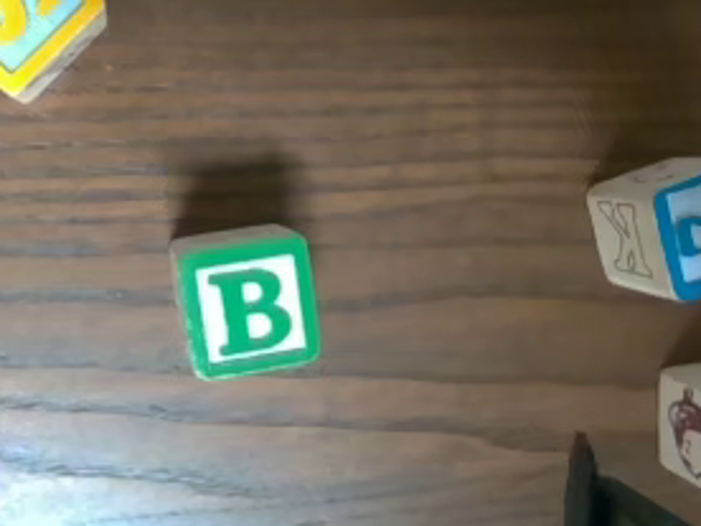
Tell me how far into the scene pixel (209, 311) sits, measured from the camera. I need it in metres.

0.19 m.

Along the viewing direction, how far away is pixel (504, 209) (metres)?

0.23 m.

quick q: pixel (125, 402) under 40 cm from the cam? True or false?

True.

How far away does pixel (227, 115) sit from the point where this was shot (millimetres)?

211 mm.

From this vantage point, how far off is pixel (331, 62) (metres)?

0.22 m.

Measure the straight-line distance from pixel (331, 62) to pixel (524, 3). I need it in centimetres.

6 cm.

